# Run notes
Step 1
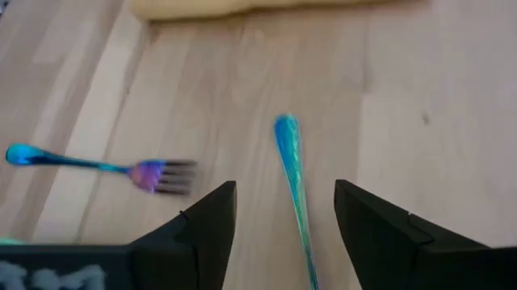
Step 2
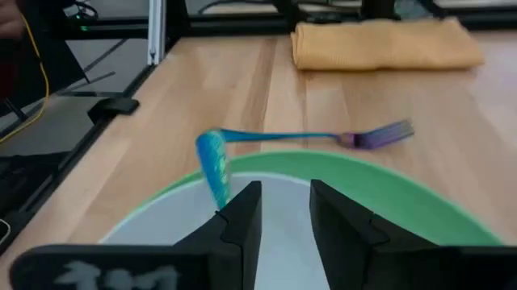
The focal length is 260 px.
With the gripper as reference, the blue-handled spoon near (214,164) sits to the left.
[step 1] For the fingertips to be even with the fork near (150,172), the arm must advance 76 mm.
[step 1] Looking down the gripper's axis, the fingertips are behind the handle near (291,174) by 53 mm.
